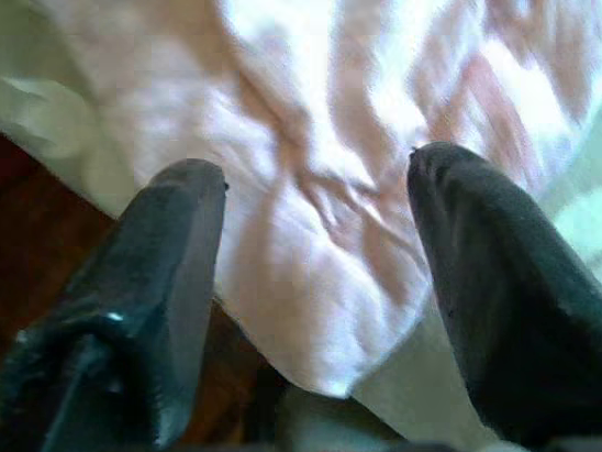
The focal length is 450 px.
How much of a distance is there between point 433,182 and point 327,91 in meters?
0.046

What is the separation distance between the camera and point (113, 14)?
0.129m

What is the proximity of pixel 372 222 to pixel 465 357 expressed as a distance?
5.7cm

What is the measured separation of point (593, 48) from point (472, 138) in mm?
46

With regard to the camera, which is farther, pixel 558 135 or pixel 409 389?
pixel 409 389

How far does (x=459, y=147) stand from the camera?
9.8 centimetres

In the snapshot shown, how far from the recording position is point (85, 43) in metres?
0.136

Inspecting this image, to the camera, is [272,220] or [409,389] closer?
[272,220]

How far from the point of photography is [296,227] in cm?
12.5

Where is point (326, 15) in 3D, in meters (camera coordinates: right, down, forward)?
(0.007, -0.058, 0.120)

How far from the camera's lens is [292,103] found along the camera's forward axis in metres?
0.121

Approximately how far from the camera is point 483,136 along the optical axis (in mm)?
125

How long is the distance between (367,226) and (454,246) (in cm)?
5.1

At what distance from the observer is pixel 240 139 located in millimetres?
123

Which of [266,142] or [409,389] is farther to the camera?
[409,389]

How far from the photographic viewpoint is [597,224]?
5.49 inches

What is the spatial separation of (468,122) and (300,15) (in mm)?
56

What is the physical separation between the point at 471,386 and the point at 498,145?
77 mm

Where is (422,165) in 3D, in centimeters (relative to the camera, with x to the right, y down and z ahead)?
(2.9, -1.4, 10.3)

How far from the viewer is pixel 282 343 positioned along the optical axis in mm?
132

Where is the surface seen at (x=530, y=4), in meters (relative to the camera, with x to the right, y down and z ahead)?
(0.067, -0.065, 0.126)
